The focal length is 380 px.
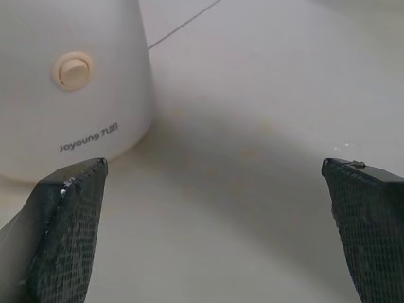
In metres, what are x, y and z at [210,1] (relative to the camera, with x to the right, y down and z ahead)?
(0.008, -0.158, 0.385)

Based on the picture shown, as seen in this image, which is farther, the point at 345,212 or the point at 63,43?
the point at 63,43

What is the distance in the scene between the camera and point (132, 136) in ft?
0.80

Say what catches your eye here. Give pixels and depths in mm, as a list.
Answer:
- yellow knob [73,70]: 183 mm

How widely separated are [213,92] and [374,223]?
0.740 ft

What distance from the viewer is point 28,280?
0.05 meters

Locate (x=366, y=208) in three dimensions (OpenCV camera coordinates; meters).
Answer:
(0.035, 0.012, 0.080)

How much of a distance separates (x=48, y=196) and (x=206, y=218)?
0.483 ft

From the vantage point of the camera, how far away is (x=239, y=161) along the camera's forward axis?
9.69 inches

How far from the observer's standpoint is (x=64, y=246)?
0.07 metres

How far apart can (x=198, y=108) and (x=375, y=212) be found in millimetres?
212

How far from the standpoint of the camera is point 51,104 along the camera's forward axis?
7.50 inches

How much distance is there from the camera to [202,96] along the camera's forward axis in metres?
0.29

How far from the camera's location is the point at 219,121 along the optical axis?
27.2cm

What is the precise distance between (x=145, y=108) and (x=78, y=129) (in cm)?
5.4

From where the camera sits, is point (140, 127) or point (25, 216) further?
point (140, 127)

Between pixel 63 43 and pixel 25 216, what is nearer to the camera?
pixel 25 216

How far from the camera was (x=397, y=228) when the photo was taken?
69 mm
